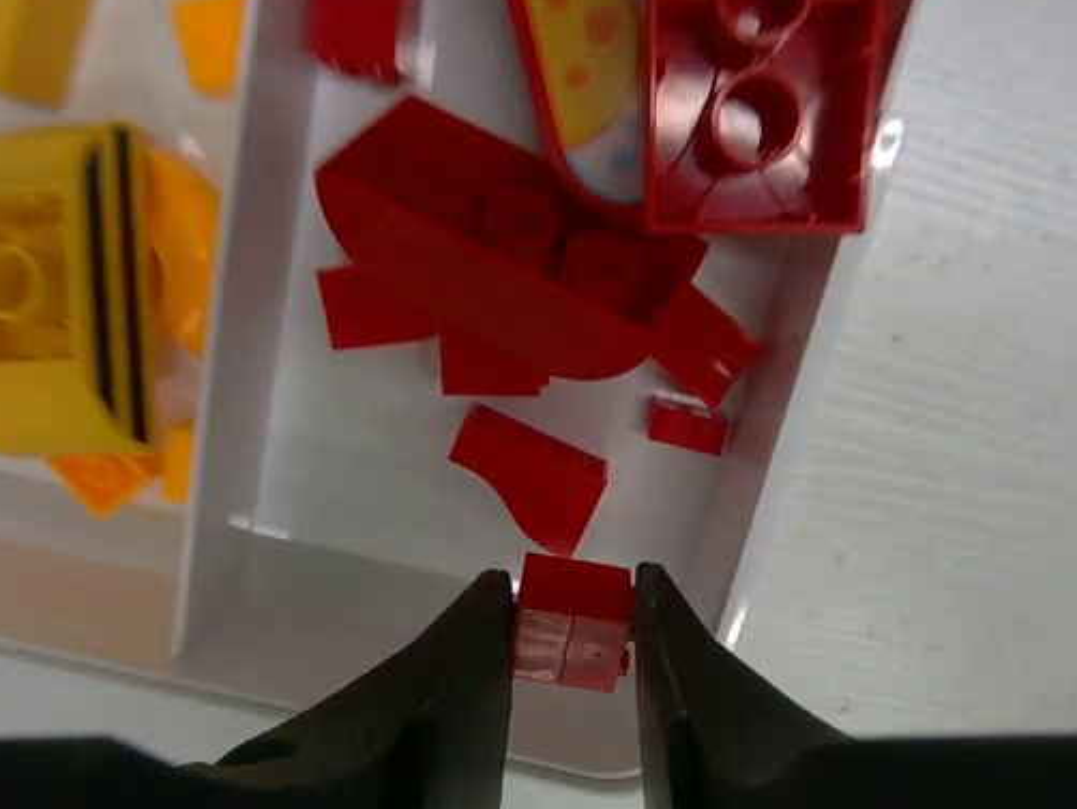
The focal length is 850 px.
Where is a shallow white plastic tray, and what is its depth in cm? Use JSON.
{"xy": [331, 533], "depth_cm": 19.3}
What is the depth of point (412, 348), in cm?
18.0
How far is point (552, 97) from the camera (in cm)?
13.5
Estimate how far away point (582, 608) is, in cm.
13.6
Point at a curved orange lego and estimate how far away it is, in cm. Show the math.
Location: (183, 196)
Endpoints: (183, 159), (183, 346)
Apparent size = 346 - 159 = 187 px
True size ≈ 3.6 cm
Distance from the camera = focal length × true size / apparent size = 850 × 3.6 / 187 = 16.4 cm
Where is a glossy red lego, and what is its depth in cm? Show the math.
Location: (764, 41)
Endpoints: (652, 92), (879, 95)
Apparent size = √((879 - 652)² + (95 - 92)²) = 227 px
True size ≈ 3.2 cm
Distance from the camera = focal length × true size / apparent size = 850 × 3.2 / 227 = 12.0 cm
